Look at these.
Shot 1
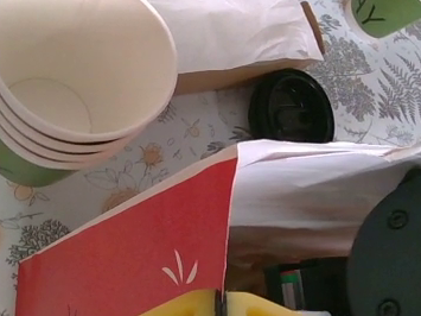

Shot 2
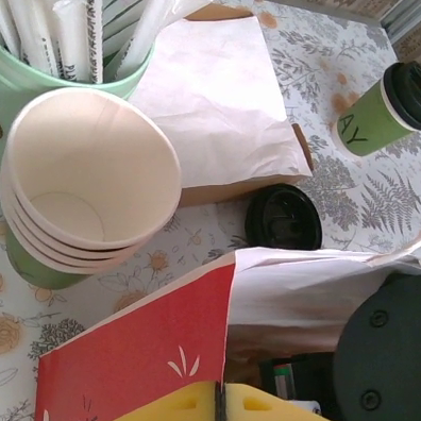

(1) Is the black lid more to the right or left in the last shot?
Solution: right
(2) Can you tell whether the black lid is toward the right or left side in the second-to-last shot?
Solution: right
